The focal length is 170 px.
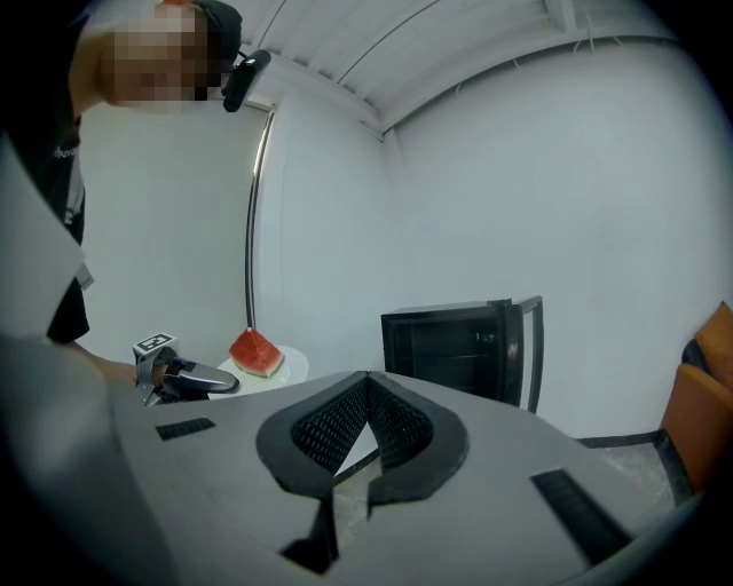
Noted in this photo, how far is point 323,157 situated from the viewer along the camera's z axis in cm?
97.0

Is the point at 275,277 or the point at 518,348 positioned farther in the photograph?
the point at 275,277

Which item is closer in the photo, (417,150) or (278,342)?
(278,342)

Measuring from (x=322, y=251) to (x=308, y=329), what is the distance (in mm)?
411

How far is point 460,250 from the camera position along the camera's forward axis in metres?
0.985

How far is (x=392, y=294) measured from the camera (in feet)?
3.731

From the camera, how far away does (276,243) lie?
0.764m

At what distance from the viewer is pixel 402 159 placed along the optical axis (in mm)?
1294

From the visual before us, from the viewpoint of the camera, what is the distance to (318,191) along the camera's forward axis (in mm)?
926

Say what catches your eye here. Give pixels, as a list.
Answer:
- fridge (458,345)

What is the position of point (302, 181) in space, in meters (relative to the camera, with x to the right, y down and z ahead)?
(-0.375, -0.639, 0.876)

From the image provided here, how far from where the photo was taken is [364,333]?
0.967 meters

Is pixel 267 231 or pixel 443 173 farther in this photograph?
pixel 443 173

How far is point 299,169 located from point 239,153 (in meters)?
0.359

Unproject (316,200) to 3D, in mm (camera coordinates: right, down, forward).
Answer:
(-292, -520, 911)

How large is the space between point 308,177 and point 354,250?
524 millimetres

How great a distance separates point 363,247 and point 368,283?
225mm

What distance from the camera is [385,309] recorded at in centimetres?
108.6
